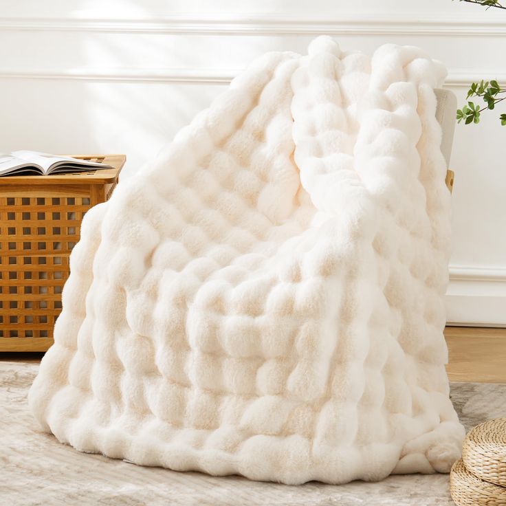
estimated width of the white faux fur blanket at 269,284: 1.08 m.
